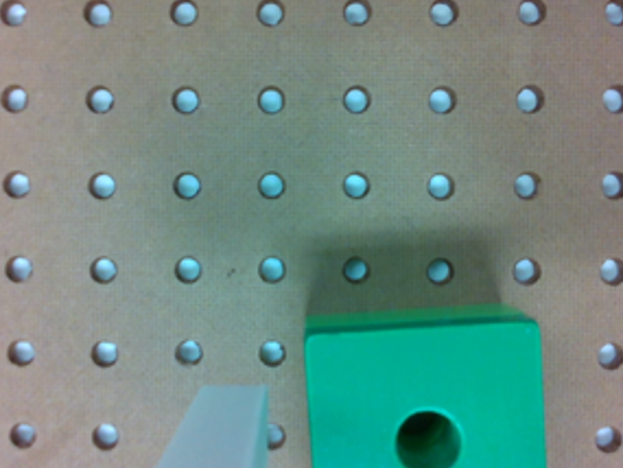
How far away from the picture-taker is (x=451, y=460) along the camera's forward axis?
0.175 meters

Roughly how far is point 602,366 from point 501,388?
0.051 meters

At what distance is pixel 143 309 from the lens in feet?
0.662

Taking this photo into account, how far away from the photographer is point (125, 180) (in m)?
0.200

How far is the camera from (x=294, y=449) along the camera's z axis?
0.670 feet

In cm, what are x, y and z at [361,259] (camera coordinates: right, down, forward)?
(1.5, 0.8, 20.1)

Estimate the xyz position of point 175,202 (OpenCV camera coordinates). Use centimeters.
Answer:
(-4.1, -0.9, 20.0)

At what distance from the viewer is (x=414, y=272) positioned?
0.660 feet

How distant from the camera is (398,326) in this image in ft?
0.569

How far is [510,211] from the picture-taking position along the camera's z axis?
7.88 inches

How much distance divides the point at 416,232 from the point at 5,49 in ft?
0.436

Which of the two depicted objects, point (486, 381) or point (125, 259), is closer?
point (486, 381)

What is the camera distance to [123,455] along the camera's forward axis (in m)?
0.204

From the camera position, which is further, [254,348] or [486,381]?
[254,348]

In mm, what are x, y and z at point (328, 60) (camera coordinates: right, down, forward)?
(5, -51, 198)

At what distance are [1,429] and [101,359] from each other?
3.7cm

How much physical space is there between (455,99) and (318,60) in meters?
0.042

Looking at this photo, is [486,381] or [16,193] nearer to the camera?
[486,381]

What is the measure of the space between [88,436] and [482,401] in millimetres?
117

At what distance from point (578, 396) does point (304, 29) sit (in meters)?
0.136

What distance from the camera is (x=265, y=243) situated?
0.658 feet
